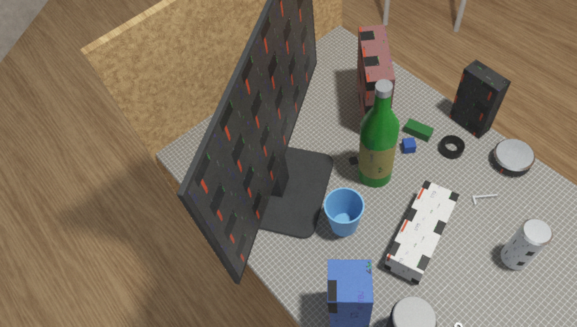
1. whether the cup seen at (343, 210) is farther from the viewer than the monitor seen at (260, 144)
Yes
2. Estimate depth: the box seen at (372, 65). Use cm.
96.9 cm
3. Can you measure the box seen at (372, 65) to point (513, 172)? Use cm.
38.4 cm
4. How far back from the lens is point (365, 317)? Use cm.
80.6 cm
5. I want to know how far point (316, 210) is from the camera. Use cm.
101.0 cm
6. Let me know the depth of the block seen at (418, 130). Use cm.
107.5 cm
7. Which one is deeper in the image, point (327, 50) or point (513, 172)?
Point (327, 50)
8. How long would a straight line from the block seen at (418, 130) to the monitor seen at (260, 144) be? Use cm.
46.9 cm
